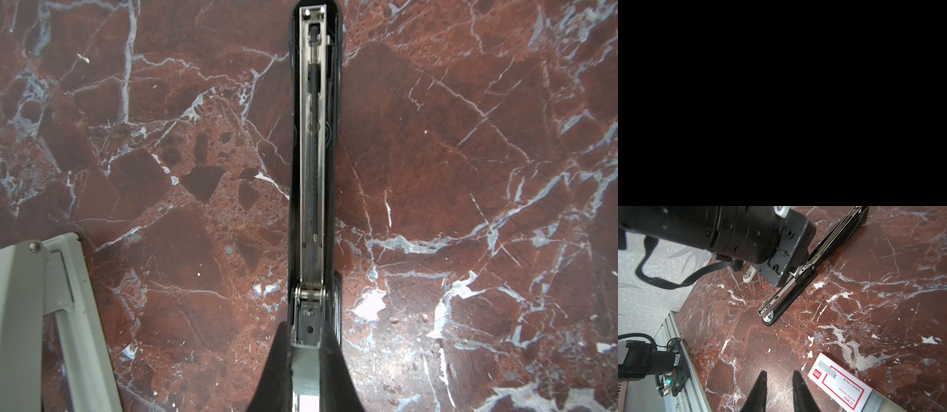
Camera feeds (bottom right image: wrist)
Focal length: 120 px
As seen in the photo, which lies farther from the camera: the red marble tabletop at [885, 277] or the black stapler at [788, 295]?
The black stapler.
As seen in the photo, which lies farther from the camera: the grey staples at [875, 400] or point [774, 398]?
Point [774, 398].
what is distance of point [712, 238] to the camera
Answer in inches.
Around 3.3 in.
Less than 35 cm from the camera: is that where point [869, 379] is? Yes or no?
Yes.
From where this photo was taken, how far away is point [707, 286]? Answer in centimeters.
Around 47.3 cm.
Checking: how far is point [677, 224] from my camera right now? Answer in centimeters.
Around 6.9 cm.
